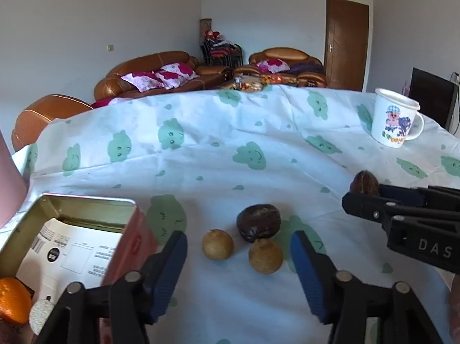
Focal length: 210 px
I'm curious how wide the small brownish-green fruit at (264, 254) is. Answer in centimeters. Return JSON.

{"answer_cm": 2.6}

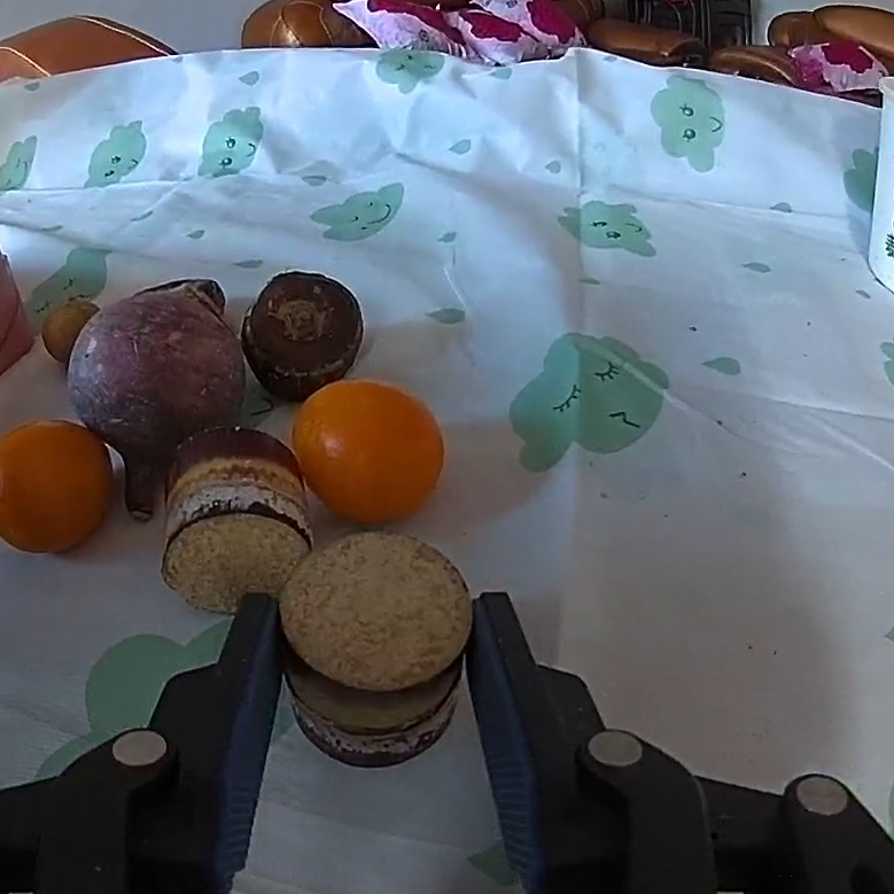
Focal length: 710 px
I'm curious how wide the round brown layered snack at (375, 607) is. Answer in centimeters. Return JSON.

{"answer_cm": 3.2}

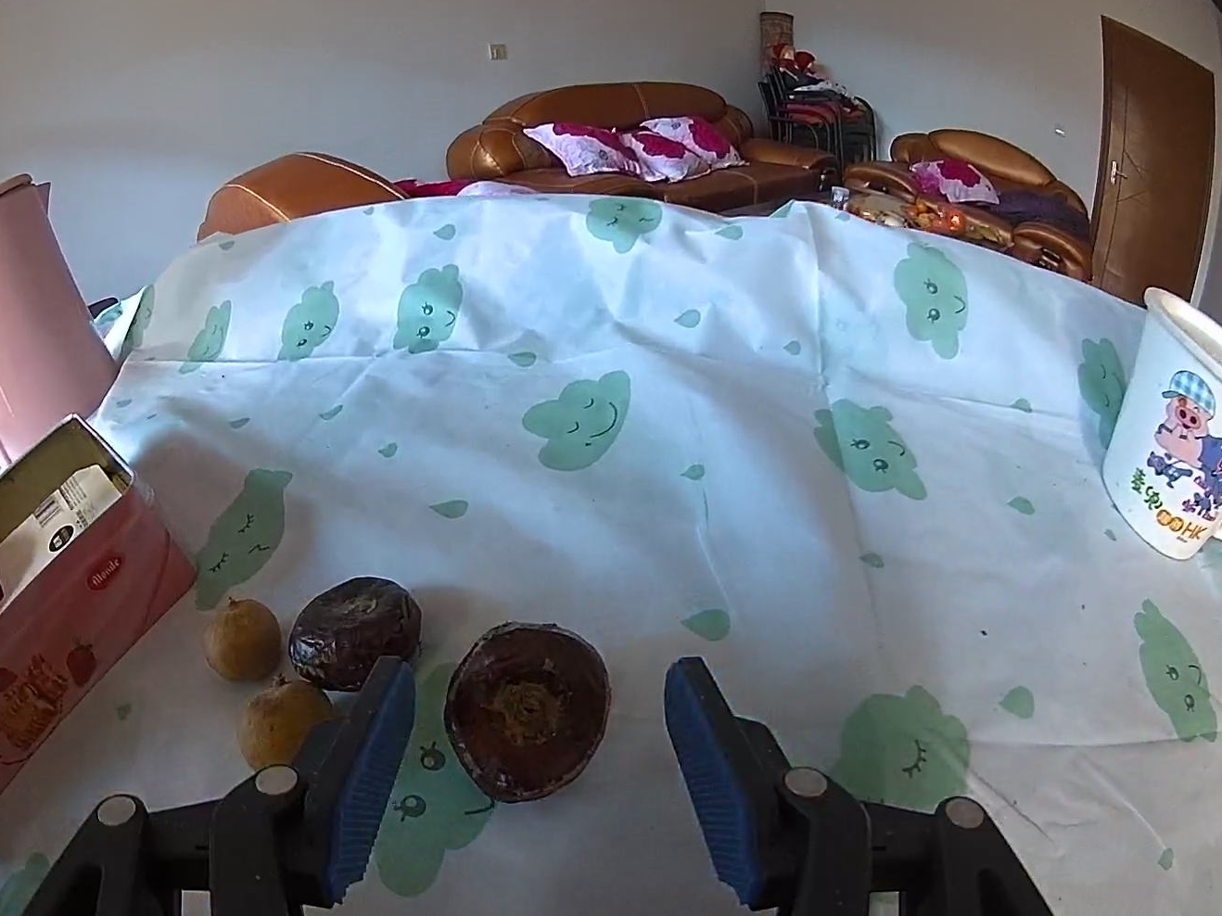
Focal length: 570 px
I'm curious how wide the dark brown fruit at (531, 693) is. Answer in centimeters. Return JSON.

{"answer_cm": 3.7}

